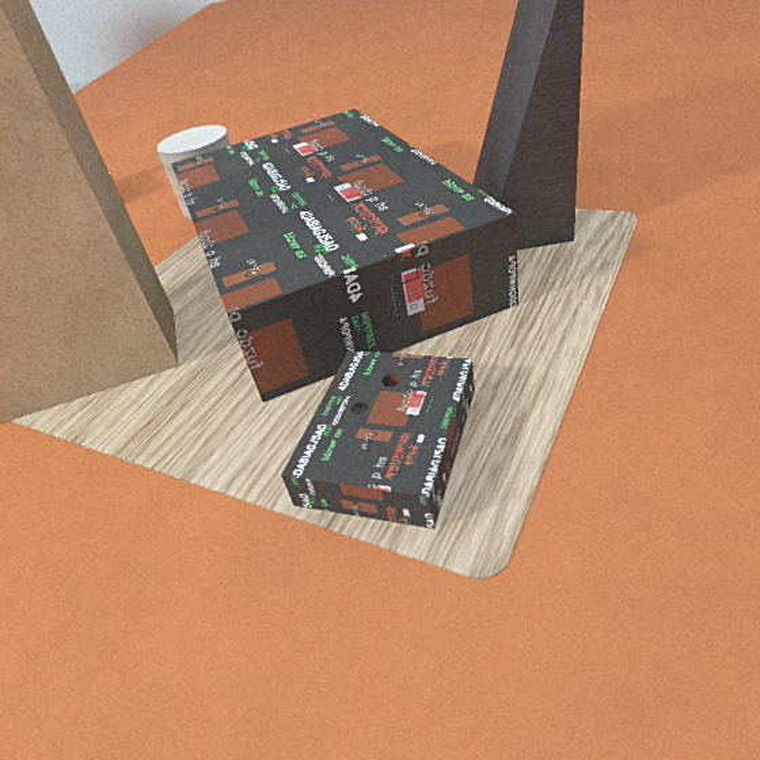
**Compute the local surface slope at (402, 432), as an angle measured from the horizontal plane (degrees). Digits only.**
0

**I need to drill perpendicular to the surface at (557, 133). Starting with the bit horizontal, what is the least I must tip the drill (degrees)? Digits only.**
0

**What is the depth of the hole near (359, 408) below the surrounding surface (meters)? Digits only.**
0.003

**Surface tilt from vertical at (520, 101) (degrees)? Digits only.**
17

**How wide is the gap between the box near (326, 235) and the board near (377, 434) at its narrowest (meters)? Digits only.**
0.009

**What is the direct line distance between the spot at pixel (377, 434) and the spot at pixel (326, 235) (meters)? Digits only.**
0.114

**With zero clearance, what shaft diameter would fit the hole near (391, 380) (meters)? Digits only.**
0.008

